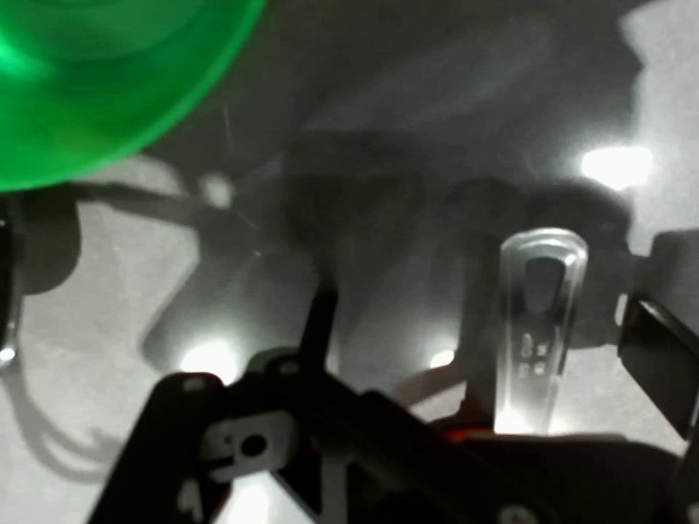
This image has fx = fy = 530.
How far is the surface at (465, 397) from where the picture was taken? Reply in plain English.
Looking through the camera, the surface at (465, 397) is about 17.2 cm away.
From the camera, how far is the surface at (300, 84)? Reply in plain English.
The surface at (300, 84) sits 13.5 cm from the camera.
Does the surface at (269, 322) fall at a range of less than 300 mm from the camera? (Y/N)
Y
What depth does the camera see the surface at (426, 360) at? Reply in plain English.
From the viewpoint of this photo, the surface at (426, 360) is 16.7 cm away.
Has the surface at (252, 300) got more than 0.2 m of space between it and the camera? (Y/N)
N
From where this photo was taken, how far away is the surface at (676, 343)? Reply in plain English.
The distance between the lens and the surface at (676, 343) is 12.8 cm.
